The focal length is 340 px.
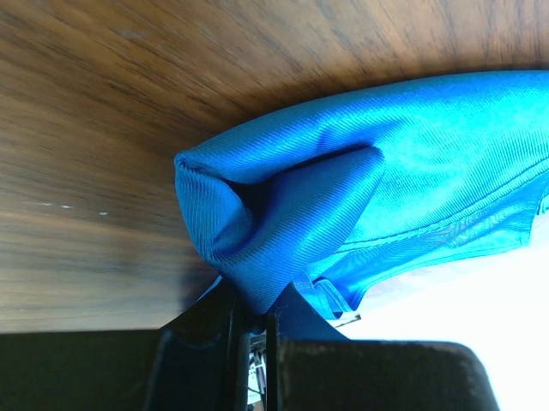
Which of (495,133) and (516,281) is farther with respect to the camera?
(516,281)

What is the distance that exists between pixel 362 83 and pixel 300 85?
0.051 feet

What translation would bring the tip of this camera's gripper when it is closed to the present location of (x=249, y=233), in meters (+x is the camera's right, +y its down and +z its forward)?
(0.000, -0.018, -0.059)

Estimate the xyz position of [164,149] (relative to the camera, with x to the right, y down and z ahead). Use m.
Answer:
(-0.027, -0.014, 0.079)

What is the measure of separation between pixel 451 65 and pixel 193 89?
62mm

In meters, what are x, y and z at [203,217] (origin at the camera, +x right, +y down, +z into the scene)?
(-0.019, 0.002, 0.083)

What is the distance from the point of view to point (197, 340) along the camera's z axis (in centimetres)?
6.7

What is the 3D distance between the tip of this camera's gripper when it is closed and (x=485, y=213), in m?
0.110

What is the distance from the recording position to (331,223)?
0.275ft

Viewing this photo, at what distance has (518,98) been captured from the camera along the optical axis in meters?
0.088

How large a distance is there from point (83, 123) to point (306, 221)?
52 millimetres

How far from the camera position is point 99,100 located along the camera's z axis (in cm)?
6.2

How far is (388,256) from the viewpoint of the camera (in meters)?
0.175

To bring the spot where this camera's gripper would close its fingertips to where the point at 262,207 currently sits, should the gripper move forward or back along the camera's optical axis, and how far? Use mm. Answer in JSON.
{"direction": "back", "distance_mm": 57}

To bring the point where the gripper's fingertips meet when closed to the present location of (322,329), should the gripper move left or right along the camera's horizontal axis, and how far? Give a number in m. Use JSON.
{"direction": "right", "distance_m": 0.018}

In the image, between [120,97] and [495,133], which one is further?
[495,133]

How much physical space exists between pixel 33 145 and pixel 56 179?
0.50 inches

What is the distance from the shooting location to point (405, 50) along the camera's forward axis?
72 millimetres

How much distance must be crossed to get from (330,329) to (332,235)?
23 millimetres

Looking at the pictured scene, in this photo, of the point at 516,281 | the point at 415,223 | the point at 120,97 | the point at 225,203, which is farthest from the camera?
the point at 516,281

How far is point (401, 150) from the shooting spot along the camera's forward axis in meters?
0.093

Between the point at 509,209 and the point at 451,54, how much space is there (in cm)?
12.2

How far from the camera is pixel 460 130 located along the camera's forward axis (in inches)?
3.61

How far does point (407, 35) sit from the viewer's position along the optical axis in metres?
0.068

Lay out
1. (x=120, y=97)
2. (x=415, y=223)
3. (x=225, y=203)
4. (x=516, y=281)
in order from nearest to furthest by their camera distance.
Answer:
(x=120, y=97) → (x=225, y=203) → (x=415, y=223) → (x=516, y=281)

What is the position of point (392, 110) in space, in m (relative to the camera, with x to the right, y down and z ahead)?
(0.026, -0.023, 0.077)
